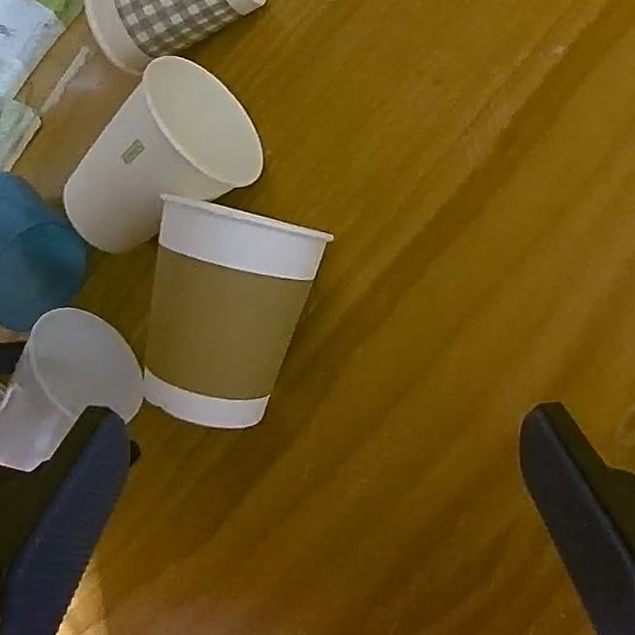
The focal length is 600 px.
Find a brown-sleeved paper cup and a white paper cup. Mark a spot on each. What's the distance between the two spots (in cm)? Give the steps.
Brown-sleeved paper cup: at (233, 273), depth ≈ 21.5 cm
White paper cup: at (185, 138), depth ≈ 24.9 cm
Offset in the image plane ≈ 6.3 cm
Depth offset = 24.9 − 21.5 = 3.4 cm
Straight-line distance = √(offset in the image plane² + depth offset²) = √(6.3² + 3.4²) = 7.2 cm
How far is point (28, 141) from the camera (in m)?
0.414
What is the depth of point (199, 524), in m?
0.266
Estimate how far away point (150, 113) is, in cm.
24.2
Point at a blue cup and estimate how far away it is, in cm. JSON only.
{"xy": [24, 256], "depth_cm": 30.6}
